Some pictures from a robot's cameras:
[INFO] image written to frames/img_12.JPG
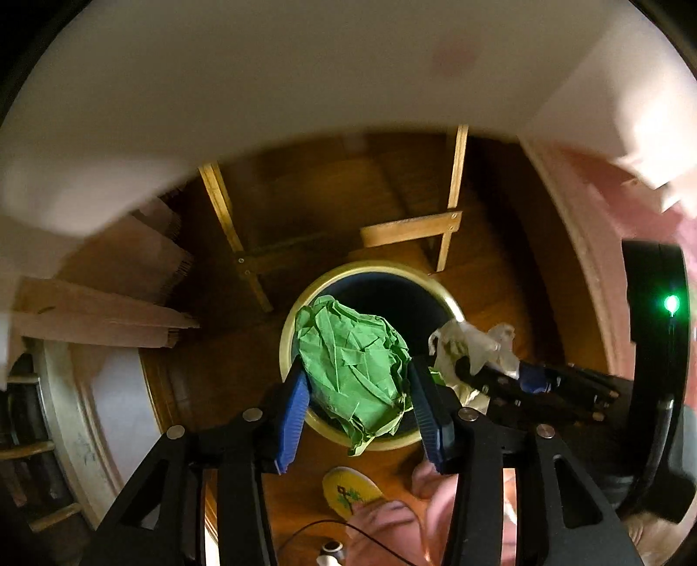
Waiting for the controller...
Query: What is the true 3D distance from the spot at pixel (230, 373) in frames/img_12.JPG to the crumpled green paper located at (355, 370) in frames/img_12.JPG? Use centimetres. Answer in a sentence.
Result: It's about 50.8 cm.
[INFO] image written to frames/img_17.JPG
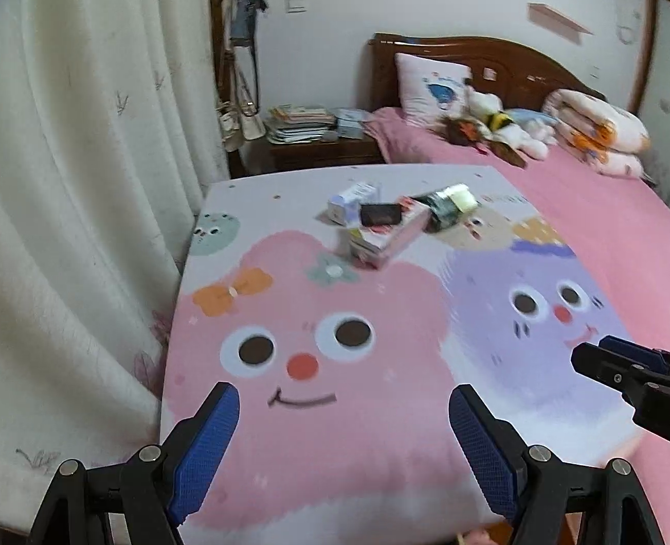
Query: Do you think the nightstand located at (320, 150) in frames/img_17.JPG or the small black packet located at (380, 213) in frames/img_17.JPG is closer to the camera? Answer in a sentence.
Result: The small black packet is the nearer one.
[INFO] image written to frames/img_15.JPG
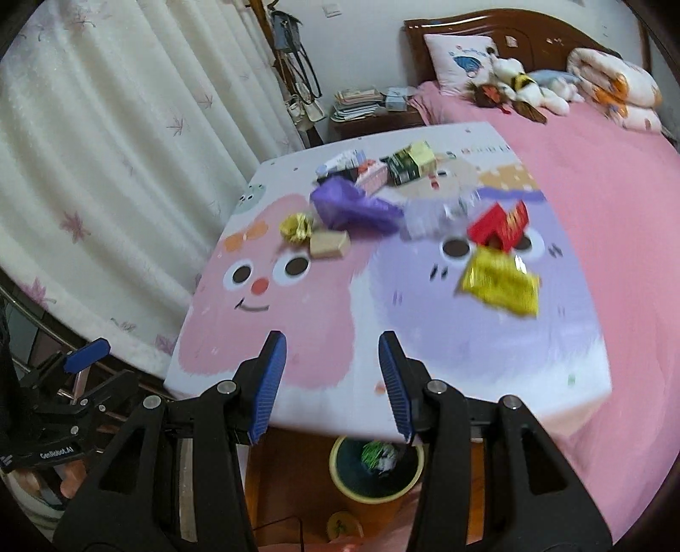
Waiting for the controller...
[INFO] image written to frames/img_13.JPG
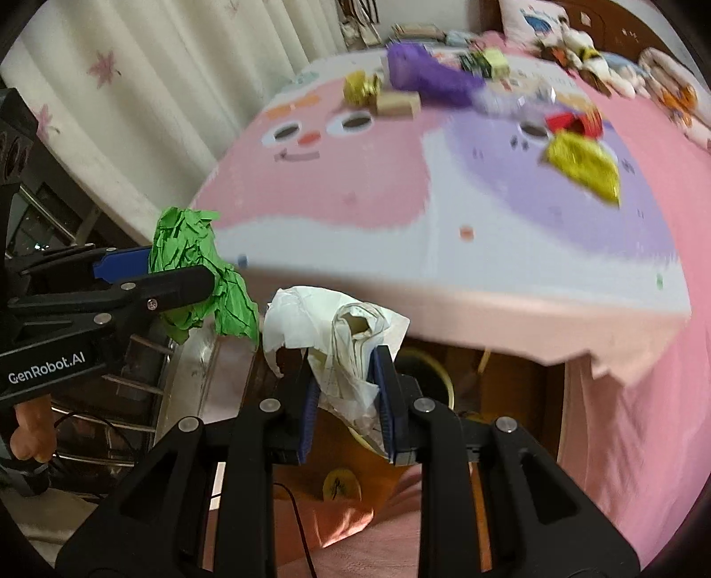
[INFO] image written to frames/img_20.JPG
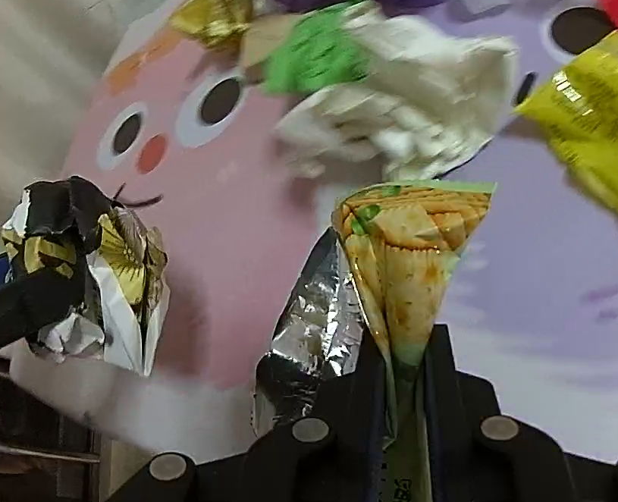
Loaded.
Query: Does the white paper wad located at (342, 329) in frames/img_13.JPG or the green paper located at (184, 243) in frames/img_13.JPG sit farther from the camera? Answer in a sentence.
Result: My answer is the green paper.
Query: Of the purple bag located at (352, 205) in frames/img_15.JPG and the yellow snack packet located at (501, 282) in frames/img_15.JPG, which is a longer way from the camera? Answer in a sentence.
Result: I'd go with the purple bag.
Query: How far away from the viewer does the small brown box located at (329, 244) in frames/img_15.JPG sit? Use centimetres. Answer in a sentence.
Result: It's 38.9 cm away.
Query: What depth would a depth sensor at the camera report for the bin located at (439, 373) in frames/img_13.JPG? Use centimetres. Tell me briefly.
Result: Depth: 54.9 cm.
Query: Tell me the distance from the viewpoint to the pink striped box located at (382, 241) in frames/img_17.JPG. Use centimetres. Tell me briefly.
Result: Roughly 42.7 cm.
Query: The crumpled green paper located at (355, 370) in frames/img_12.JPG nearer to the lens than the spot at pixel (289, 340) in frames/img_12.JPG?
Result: yep
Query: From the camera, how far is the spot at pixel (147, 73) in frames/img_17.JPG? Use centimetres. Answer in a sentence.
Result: It's about 38.5 cm away.
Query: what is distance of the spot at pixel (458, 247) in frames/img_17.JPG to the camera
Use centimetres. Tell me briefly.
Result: 47.8 cm or so.
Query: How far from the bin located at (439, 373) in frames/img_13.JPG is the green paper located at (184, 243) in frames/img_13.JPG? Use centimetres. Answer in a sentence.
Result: I'd say 55.9 cm.
